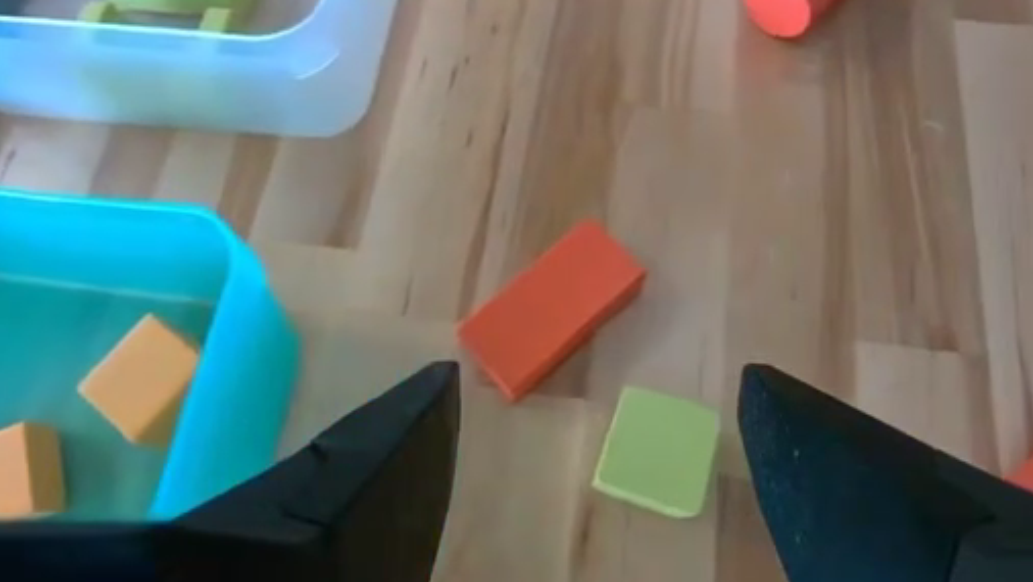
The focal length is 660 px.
Can you tell me whether the teal bin or the light green cube at (662, 438) is closer to the camera?
Answer: The light green cube.
How much is the width of the orange bar at (576, 286) (m)?
Answer: About 0.031m.
Quick question, how long is the orange bar at (576, 286) (m)?
Answer: About 0.061m.
Give your best guess for how wide the light green cube at (662, 438) is. (Unit: m)
Answer: About 0.030m.
Camera distance of the orange bar at (576, 286) (m)?
Answer: About 0.221m.
